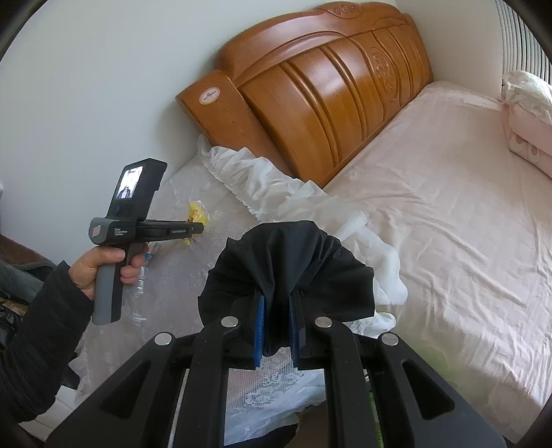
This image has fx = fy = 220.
Q1. Distance from camera to the spot at (119,215): does it exceed 20 in? (Y/N)
A1. N.

Q2. Looking at this photo, is the spot at (273,141) farther from the camera than the spot at (204,211)? (Y/N)
A2. Y.

Q3. Give me the depth of the spot at (182,264).
A3. 13.5 in.

Q4. i need the depth for the spot at (229,392)
A4. 7.4 in.

Q5. Estimate how far the spot at (182,264) lies from the spot at (119,215) in the physical scene.
A5. 6.5 in.

Q6. i need the depth for the spot at (262,79)
A6. 19.7 in.

Q7. Say the depth of the spot at (414,138).
A7. 27.4 in.

Q8. Can you measure the spot at (229,392) to the spot at (414,138)?
A8. 38.1 in.

